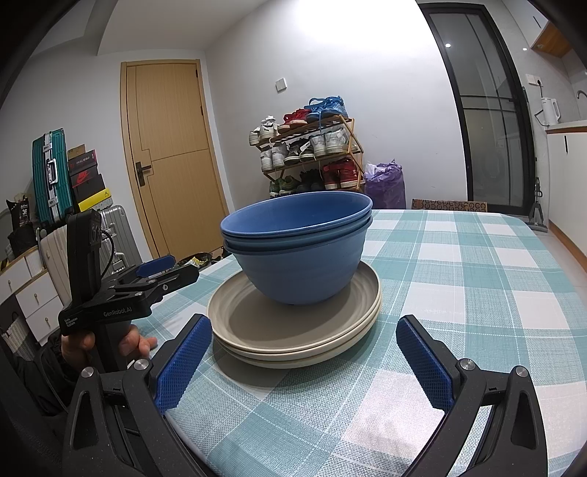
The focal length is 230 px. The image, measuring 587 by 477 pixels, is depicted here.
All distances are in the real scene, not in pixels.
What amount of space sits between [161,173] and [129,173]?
322 millimetres

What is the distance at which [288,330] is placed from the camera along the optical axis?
22.4 centimetres

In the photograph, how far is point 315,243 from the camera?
180 mm

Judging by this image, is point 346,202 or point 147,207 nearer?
point 346,202

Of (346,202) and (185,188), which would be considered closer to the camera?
(346,202)

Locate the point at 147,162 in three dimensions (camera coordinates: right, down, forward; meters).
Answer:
(-1.389, -0.814, 1.512)

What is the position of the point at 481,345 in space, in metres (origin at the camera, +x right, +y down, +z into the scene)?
(0.170, 0.088, 0.152)

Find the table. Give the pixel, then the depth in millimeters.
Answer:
(477, 293), 220 millimeters

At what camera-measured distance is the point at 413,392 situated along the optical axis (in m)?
0.14

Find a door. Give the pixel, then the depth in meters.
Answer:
[172,157], 1.696 meters

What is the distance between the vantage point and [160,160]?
1608 mm

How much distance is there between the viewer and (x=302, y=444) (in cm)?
11.8

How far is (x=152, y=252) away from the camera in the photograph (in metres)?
1.67

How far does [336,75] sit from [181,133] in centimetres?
151.9

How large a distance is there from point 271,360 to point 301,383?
0.131ft

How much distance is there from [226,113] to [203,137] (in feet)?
1.12

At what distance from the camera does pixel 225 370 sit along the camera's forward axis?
198 millimetres

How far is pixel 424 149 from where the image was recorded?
1.10m

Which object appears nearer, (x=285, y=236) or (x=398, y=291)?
(x=285, y=236)
